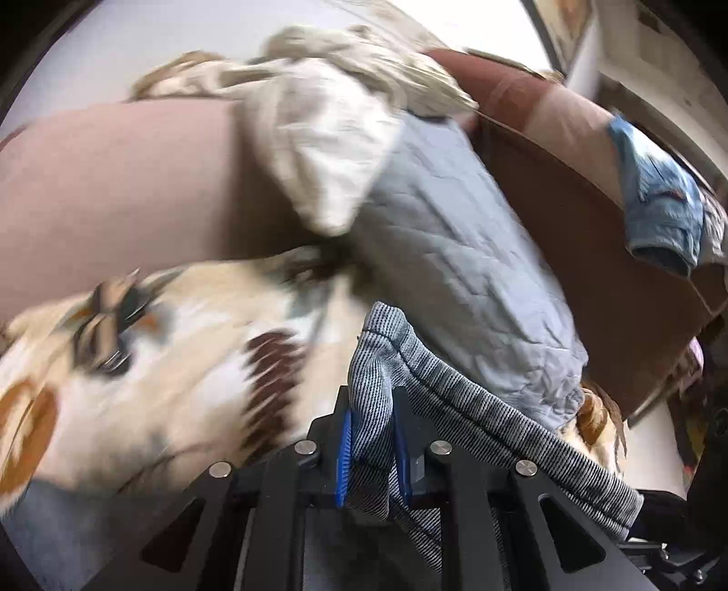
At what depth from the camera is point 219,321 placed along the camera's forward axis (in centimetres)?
27.5

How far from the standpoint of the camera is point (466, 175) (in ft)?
1.456

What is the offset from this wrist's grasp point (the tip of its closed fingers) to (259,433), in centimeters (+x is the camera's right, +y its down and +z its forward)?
(-9.2, 6.2, 8.0)

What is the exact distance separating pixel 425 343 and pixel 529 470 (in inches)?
13.28

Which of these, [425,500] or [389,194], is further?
[389,194]

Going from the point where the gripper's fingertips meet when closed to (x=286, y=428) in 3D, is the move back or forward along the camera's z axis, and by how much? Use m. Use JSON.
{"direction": "forward", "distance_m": 0.094}

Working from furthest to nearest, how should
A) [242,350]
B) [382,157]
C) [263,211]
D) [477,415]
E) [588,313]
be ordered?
[588,313], [263,211], [382,157], [242,350], [477,415]

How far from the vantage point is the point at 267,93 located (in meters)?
0.294

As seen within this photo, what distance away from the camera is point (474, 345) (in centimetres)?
35.5

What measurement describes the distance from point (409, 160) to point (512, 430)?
0.343 m

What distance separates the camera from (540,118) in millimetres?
401

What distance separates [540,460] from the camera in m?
0.100

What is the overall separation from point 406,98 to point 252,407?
49.0 cm

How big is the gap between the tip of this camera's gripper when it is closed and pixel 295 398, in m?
0.143

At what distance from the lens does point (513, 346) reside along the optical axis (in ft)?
1.102

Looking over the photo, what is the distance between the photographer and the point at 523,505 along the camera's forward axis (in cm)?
4.9

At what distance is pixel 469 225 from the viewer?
35.1 cm

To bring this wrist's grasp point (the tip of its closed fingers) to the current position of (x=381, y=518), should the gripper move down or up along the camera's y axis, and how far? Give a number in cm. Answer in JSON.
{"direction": "down", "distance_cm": 4.8}

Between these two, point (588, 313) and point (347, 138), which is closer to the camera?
point (347, 138)

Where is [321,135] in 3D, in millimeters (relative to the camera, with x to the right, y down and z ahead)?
(-57, -222, 278)

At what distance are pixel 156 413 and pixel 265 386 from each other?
0.362ft

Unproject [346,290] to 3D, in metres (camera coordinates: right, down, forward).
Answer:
(-0.029, -0.039, 0.373)

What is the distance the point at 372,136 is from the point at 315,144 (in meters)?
0.072

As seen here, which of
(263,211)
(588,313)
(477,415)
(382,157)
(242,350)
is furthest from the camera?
(588,313)

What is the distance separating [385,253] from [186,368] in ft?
0.873

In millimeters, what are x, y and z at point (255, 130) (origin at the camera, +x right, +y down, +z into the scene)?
(-162, -272, 308)
